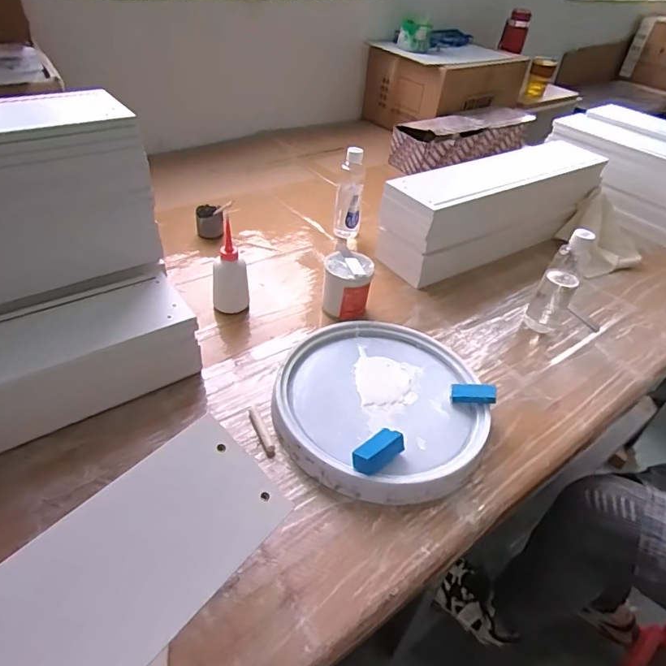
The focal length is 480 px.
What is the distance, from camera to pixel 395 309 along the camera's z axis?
2.873 feet

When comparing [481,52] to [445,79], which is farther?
[481,52]

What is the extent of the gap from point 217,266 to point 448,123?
2.934ft

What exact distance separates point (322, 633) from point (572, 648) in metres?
1.279

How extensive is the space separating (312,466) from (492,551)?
28.13 inches

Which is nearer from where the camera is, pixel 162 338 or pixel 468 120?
pixel 162 338

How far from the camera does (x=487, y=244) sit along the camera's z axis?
40.08 inches

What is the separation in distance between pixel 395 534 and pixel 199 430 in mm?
256

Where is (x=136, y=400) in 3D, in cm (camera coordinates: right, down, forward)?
(-27.2, 9.2, 64.6)

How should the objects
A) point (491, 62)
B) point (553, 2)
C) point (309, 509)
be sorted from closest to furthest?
point (309, 509)
point (491, 62)
point (553, 2)

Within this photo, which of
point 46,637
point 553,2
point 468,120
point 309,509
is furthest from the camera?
point 553,2

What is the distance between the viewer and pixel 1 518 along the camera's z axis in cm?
50.5

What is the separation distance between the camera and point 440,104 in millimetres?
1465

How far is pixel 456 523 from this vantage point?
1.864 feet

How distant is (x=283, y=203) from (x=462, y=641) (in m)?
1.104

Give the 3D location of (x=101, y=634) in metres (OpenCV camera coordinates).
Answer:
(-0.194, 0.252, 0.395)

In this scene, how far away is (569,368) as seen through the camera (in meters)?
0.808

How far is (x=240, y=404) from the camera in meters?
0.662

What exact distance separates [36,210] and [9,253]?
90mm

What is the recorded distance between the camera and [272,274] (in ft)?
2.996

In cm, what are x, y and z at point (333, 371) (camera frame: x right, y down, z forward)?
(-0.1, 5.7, 70.7)

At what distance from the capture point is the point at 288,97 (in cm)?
162.6

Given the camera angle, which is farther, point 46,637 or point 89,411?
point 89,411
